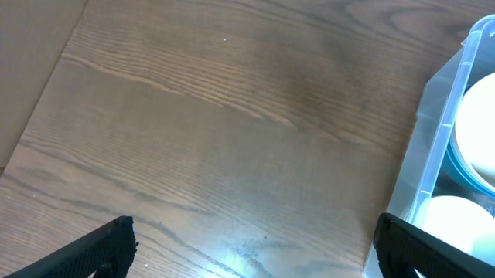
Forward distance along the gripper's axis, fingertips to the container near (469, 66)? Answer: 215 mm
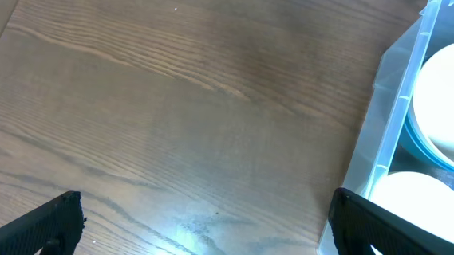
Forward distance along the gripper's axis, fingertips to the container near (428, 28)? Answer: 210 mm
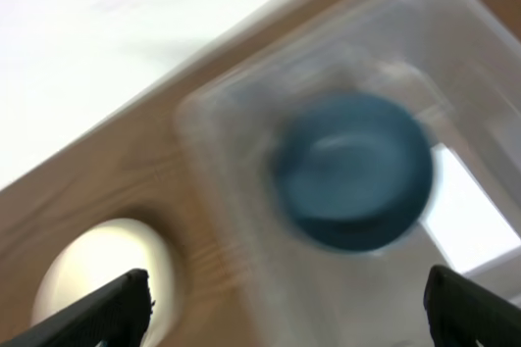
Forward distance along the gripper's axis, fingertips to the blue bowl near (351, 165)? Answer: 247 mm
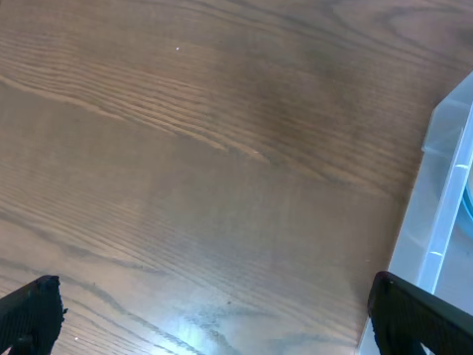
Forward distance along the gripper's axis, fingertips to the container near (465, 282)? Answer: 213 mm
